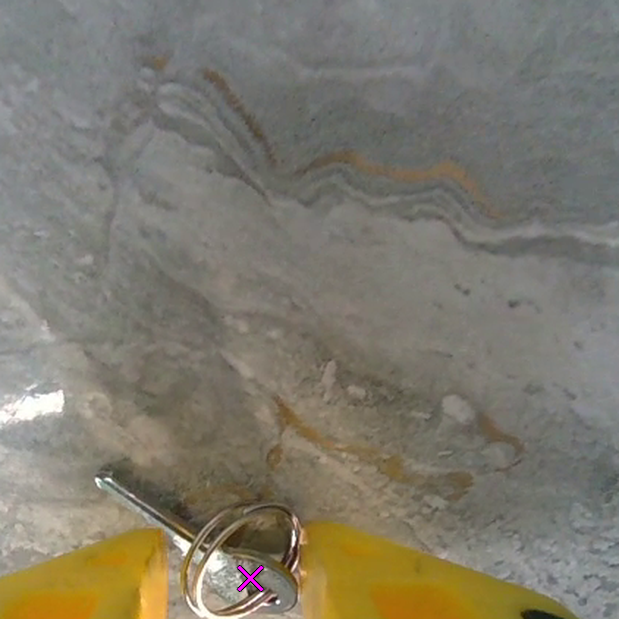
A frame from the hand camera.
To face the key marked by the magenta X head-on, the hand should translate 0.3 centimetres right and 0.8 centimetres down.
